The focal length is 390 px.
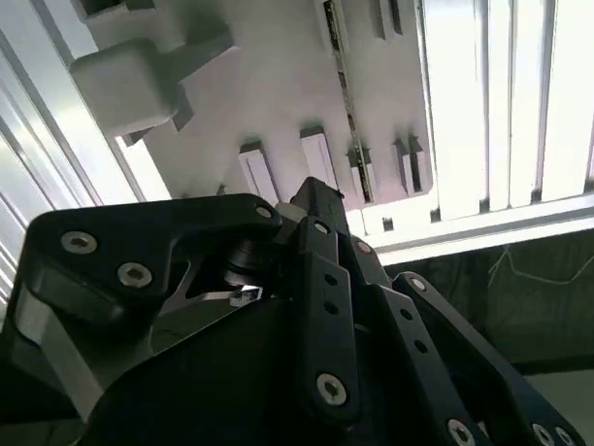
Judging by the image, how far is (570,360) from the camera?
1.584 metres

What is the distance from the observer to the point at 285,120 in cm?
27.8

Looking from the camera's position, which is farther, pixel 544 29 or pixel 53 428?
pixel 53 428

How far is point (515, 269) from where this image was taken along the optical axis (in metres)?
1.347

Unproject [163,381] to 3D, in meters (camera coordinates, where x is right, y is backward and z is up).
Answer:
(-0.021, -0.061, -0.025)

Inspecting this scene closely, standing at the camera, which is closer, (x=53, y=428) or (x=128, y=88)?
(x=128, y=88)

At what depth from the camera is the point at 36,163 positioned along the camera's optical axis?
0.313 metres

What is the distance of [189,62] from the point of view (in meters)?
0.169

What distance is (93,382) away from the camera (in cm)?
6.5

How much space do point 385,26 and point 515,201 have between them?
18.4 cm

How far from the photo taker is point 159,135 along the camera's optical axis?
0.287 metres

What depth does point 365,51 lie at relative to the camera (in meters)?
0.252

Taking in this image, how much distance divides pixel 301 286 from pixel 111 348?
0.042 metres

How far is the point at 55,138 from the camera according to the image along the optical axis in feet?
0.984

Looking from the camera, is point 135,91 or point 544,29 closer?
point 135,91

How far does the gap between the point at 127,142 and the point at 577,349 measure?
188.3 centimetres

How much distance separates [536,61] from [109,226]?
29.0 cm

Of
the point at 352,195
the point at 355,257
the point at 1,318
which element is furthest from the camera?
the point at 1,318

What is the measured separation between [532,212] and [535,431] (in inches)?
11.16

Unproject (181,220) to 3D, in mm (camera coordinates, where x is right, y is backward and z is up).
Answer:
(-28, -94, 1)

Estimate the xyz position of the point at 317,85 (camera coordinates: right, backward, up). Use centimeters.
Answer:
(1.4, -26.5, 9.5)

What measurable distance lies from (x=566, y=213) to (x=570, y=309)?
1.414 meters

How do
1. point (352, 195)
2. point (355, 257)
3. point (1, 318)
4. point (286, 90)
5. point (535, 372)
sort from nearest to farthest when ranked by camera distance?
point (355, 257)
point (286, 90)
point (352, 195)
point (1, 318)
point (535, 372)
